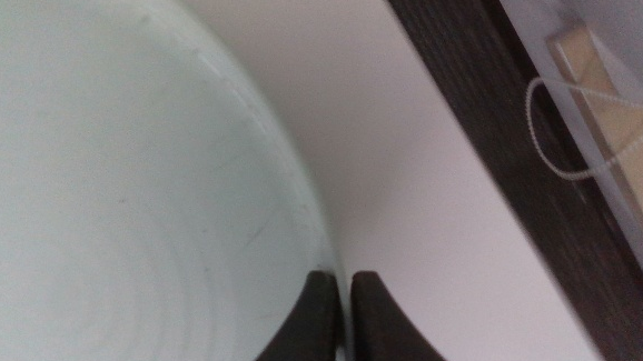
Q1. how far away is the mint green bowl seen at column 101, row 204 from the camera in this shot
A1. From where the picture was taken, the mint green bowl seen at column 101, row 204 is about 0.140 m away.

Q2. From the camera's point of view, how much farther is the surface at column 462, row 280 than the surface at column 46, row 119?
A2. With the surface at column 46, row 119 set to zero depth, the surface at column 462, row 280 sits at 0.024 m.

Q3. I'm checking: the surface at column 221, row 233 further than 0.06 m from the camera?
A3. yes

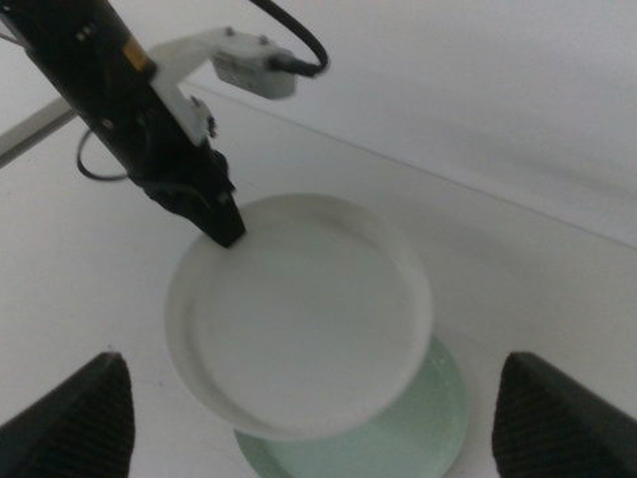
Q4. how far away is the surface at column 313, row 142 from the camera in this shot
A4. From where the picture was taken, the surface at column 313, row 142 is about 0.723 m away.

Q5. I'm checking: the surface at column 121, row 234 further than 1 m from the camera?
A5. no

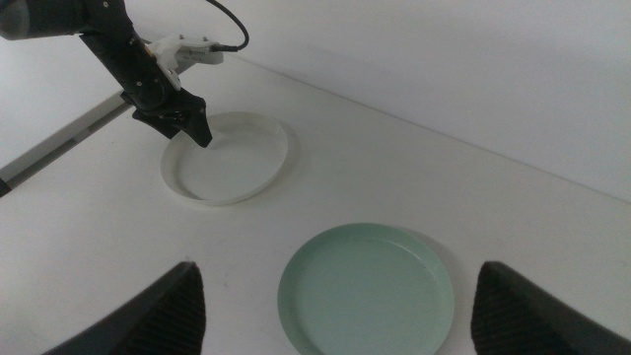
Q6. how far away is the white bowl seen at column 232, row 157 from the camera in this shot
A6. From where the picture was taken, the white bowl seen at column 232, row 157 is about 0.658 m away.

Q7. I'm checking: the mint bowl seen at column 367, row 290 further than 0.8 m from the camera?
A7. no

